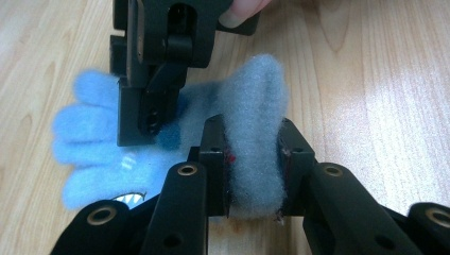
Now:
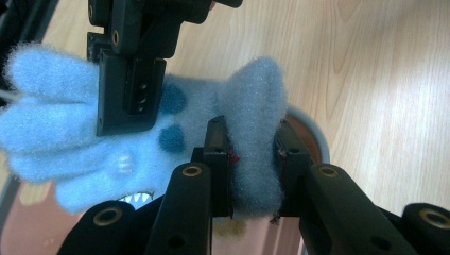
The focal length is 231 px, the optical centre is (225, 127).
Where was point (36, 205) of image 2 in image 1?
out of view
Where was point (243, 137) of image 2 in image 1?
moved
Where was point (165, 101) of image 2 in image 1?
moved
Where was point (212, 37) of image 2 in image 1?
out of view
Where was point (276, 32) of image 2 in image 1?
out of view
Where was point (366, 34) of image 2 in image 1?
out of view
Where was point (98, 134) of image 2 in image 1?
moved
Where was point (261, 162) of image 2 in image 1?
moved
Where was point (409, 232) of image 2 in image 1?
on the gripper
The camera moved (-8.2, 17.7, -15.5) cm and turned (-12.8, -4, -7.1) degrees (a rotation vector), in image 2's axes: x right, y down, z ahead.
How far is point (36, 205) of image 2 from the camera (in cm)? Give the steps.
In image 1: out of view, so can't triangulate
Depth by eye ≈ 24.0 cm
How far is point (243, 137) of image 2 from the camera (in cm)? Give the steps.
In image 1: it moved, so can't triangulate
Depth by eye ≈ 8.1 cm
